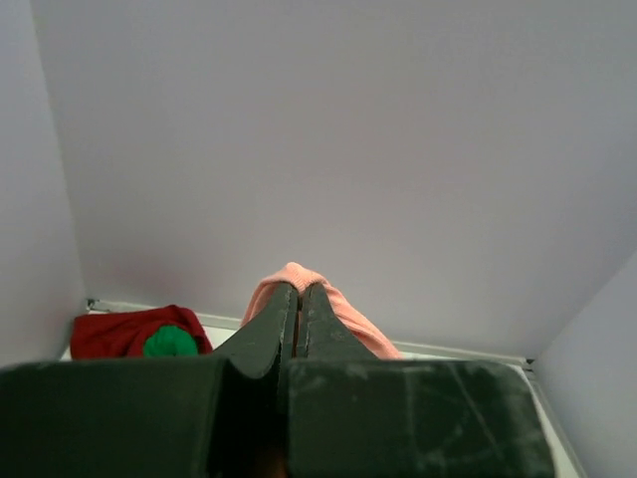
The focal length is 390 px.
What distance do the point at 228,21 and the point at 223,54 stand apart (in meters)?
0.047

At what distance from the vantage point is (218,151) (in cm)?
69.7

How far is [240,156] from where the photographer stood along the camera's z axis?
2.310 feet

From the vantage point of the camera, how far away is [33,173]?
0.629m

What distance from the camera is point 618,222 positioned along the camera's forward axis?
0.811 m

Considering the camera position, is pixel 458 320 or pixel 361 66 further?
pixel 458 320

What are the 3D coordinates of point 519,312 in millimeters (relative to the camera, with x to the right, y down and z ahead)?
(498, 170, 975)

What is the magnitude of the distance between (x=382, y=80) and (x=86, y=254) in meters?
0.699

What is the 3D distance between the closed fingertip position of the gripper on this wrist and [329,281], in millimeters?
747

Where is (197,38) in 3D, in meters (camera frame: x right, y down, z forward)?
(-0.188, -0.313, 0.587)

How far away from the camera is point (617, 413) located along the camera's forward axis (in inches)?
32.71

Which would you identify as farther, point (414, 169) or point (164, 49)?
point (414, 169)

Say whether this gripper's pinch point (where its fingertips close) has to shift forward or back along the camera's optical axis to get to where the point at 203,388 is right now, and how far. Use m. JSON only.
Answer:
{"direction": "back", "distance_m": 0.113}

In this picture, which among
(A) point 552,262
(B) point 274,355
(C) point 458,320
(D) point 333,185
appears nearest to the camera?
(B) point 274,355

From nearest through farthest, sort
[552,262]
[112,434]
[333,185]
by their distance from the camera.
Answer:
[112,434] < [333,185] < [552,262]

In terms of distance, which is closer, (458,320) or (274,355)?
(274,355)

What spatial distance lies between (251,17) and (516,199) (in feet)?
1.919

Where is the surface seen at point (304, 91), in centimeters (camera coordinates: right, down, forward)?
(-2.8, -25.1, 63.6)

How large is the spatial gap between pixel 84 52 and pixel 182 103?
157 millimetres

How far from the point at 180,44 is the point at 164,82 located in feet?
0.218

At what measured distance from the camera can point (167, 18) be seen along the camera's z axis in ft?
1.869

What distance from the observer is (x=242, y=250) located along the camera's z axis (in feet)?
2.731

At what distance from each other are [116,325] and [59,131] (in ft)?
1.337

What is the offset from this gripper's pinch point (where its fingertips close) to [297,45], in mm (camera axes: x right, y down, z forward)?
(-31, -322, 444)

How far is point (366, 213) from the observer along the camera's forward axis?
30.91 inches

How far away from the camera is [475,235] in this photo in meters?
0.826

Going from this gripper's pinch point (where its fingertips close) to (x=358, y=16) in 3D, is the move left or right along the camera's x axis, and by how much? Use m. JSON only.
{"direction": "right", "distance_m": 0.061}
